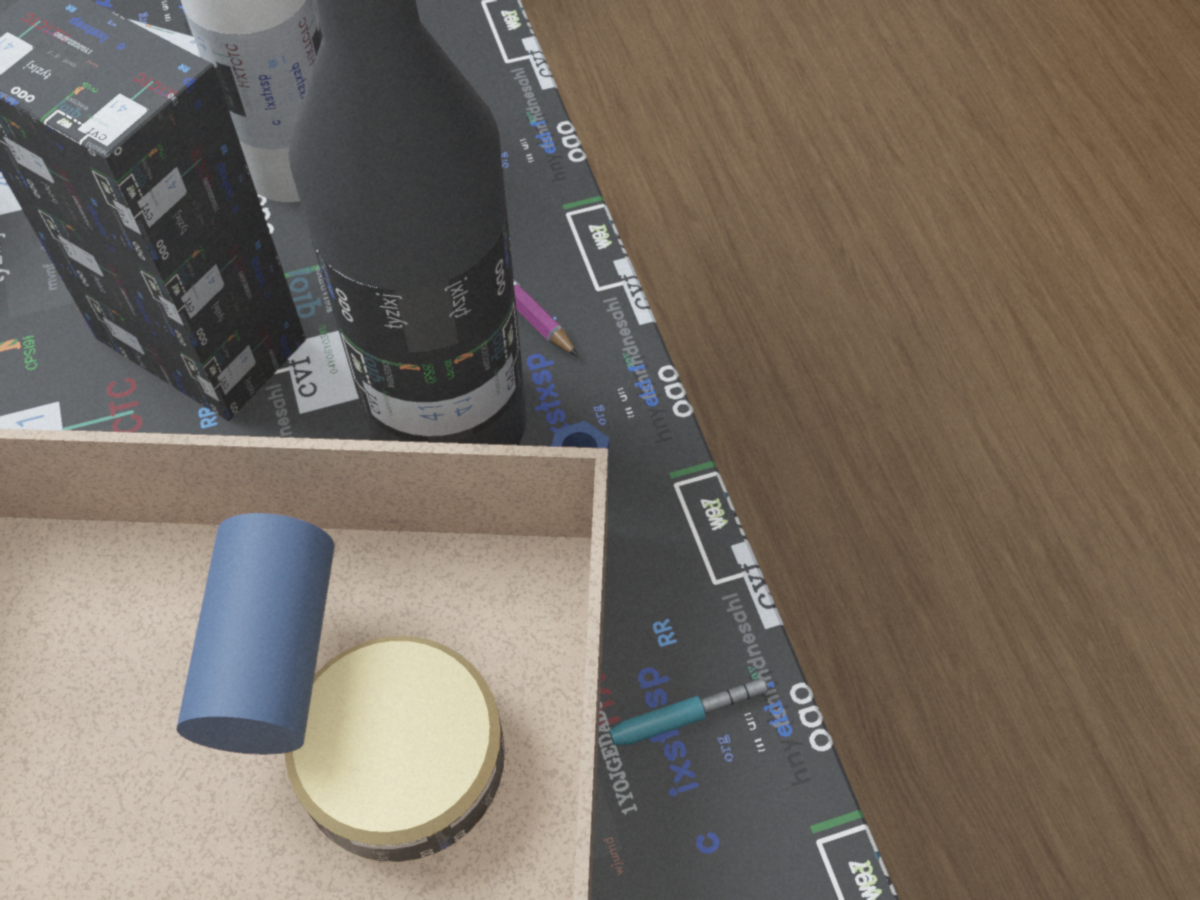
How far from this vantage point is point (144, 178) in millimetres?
499

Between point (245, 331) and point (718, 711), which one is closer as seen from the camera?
point (718, 711)

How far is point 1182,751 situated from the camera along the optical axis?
1.501 meters

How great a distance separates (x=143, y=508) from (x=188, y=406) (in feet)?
0.221

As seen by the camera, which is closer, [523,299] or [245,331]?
[245,331]

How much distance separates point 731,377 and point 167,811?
130.5 cm

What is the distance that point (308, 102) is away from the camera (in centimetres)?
44.6

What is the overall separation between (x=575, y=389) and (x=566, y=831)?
21.5 cm

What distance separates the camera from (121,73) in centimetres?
49.8

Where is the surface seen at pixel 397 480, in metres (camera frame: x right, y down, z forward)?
(-0.086, 0.013, 0.558)

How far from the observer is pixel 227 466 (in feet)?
1.816

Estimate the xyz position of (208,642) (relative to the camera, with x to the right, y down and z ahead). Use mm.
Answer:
(-147, 72, 493)

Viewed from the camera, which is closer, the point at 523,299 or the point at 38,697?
the point at 38,697

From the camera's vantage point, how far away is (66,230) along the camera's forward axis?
22.08 inches

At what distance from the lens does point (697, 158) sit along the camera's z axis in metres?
1.969

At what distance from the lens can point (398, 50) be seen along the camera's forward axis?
1.378ft

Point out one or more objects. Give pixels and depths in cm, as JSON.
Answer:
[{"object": "cylinder", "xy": [258, 636], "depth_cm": 49.1}, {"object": "can", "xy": [398, 749], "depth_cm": 51.1}]

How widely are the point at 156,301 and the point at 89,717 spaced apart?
17.9cm
